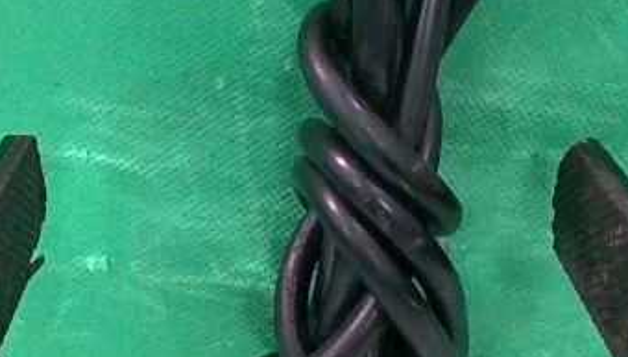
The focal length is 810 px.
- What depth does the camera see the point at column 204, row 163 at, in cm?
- ~16.9 centimeters
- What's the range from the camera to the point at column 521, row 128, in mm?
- ~170 millimeters
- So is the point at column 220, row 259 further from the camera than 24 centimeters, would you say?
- Nope
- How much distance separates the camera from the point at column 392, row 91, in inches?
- ~5.6 inches
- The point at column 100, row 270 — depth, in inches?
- ~6.9 inches
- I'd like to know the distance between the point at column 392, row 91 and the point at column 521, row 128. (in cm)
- ~4.1 centimeters
